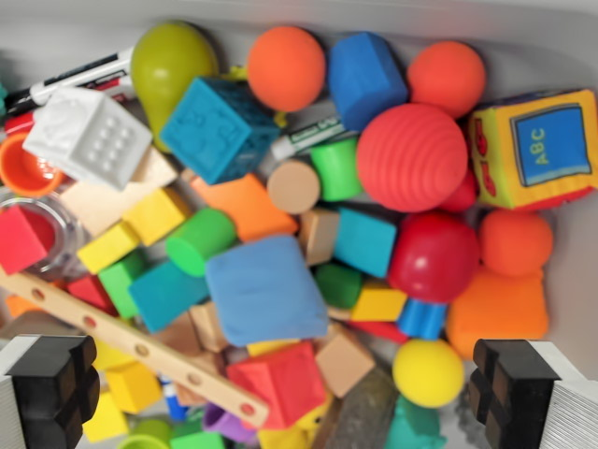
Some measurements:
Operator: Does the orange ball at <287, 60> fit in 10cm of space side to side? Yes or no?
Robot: yes
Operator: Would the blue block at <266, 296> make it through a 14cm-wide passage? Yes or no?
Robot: yes
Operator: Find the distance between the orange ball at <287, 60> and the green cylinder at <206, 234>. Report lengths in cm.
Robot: roughly 14.9cm
